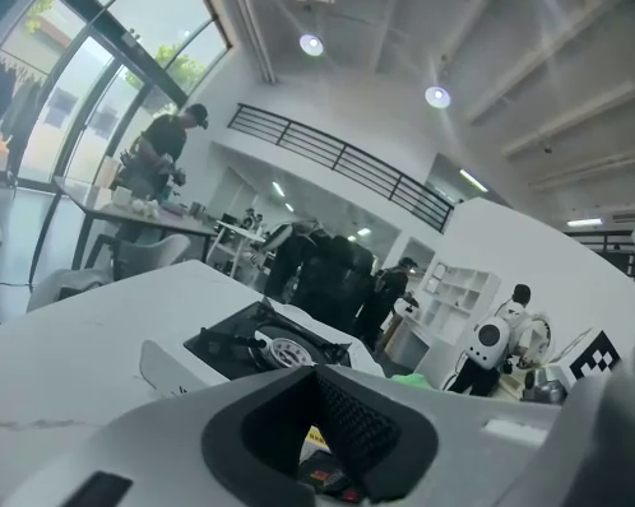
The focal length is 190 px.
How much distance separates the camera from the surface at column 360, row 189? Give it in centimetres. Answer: It's roughly 423.4 centimetres from the lens.
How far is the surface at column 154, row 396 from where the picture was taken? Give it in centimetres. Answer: I'd say 14.1 centimetres.
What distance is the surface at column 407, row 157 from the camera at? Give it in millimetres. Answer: Depth: 4270 millimetres.
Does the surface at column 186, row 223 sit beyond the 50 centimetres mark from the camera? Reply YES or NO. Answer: YES.
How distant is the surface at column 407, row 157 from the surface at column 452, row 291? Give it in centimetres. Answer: ~332.5 centimetres
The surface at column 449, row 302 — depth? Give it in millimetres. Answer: 2634 millimetres from the camera.
